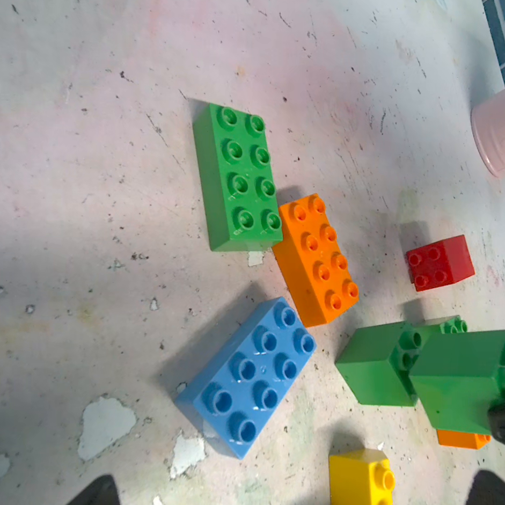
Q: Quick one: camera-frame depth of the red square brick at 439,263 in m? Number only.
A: 0.270
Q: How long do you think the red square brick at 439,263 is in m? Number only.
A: 0.047
